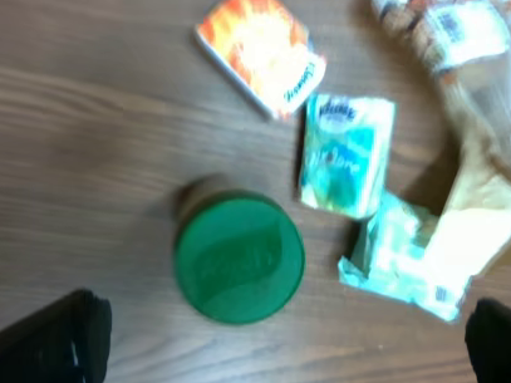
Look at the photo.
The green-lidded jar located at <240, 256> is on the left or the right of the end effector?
left

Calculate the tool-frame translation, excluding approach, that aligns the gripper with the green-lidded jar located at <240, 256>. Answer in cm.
2.2 cm left, then 5.5 cm down

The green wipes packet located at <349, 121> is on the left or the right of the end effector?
right

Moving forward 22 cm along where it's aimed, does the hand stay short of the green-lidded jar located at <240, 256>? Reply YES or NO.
NO

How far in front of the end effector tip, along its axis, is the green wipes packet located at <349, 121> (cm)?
roughly 16.8 cm

